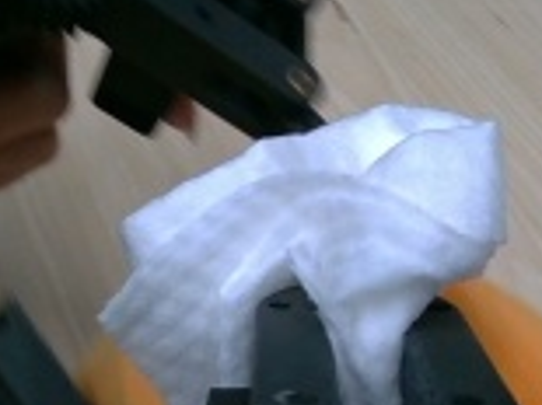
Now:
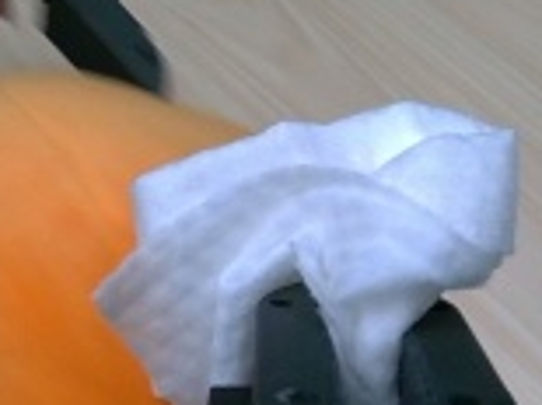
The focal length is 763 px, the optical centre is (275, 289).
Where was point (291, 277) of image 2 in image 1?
moved
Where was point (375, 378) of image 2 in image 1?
moved
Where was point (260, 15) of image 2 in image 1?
[352, 59]
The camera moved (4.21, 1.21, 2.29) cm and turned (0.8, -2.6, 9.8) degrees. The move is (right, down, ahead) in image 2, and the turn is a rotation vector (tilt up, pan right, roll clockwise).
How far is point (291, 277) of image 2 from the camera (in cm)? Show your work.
In image 1: it moved, so can't triangulate
Depth by eye ~ 9.4 cm
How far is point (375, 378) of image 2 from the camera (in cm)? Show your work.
In image 1: it moved, so can't triangulate
Depth by eye ~ 9.0 cm
